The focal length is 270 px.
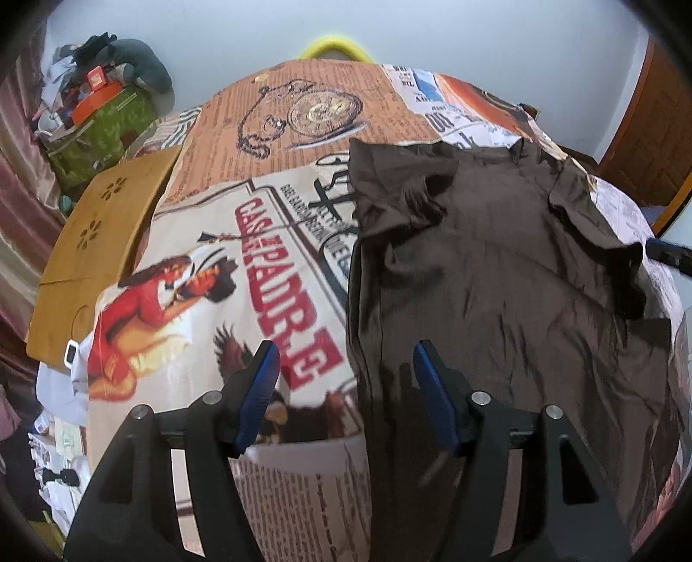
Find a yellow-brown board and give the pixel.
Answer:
(95, 242)

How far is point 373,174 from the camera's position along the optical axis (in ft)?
0.77

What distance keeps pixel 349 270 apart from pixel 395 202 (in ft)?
0.21

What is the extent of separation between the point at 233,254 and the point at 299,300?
9.3 cm

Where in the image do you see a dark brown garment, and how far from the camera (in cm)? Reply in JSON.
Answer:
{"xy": [498, 277], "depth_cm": 15.1}

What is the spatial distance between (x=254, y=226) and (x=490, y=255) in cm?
23.2

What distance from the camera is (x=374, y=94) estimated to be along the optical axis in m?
0.43

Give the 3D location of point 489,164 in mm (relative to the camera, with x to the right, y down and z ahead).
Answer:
(158, -128, 247)

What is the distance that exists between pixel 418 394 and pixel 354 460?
51mm

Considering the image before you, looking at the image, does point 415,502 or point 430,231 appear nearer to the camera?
point 415,502

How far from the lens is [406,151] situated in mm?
269

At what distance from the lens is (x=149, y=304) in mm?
181

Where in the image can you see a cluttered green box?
[100, 130]

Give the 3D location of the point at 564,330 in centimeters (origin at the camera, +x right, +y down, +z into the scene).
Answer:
(15.0, 3.5, 13.7)

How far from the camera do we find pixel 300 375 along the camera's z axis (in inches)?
6.01

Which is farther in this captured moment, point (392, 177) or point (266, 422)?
point (392, 177)

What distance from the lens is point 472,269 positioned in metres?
0.15

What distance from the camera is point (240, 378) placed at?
0.09 meters

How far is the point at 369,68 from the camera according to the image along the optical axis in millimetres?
470
